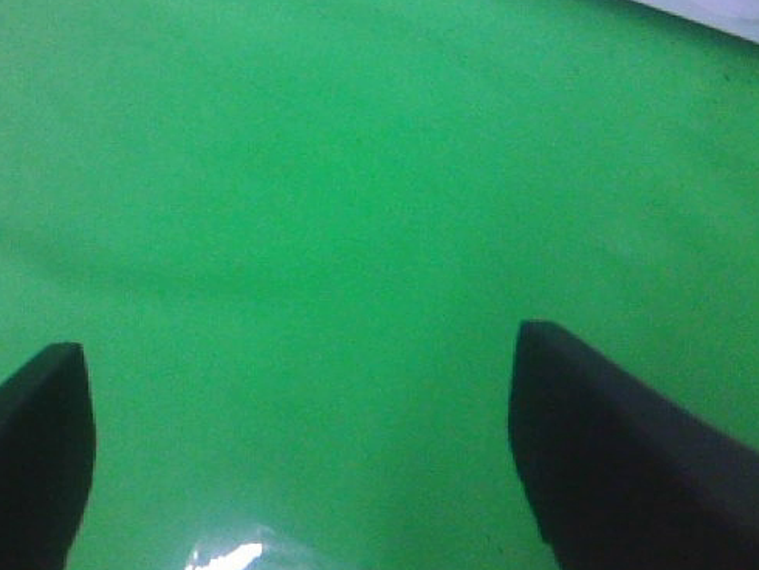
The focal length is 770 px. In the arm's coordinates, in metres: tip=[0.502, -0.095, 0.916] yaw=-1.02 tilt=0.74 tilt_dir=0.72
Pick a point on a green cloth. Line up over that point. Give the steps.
Green cloth: pixel (155, 106)
Going straight down, the gripper lands at: (343, 438)
Error right in the image ≈ -0.071 m
Error up in the image ≈ 0.128 m
Image right, in the arm's axes = (cos(yaw), sin(yaw)) = (cos(-1.02), sin(-1.02)) = (0.523, -0.852)
Image up, in the arm's axes = (-sin(yaw), cos(yaw)) = (0.852, 0.523)
Move = error right * image right + error up * image up = -0.071 * (0.523, -0.852) + 0.128 * (0.852, 0.523) = (0.072, 0.127) m
Goal = tip + move = (0.502, -0.095) + (0.072, 0.127) = (0.574, 0.032) m
Length of the move = sqrt(0.072^2 + 0.127^2) = 0.146 m
Lined up before moving (within 0.02 m)? 0.146 >= 0.02, so no
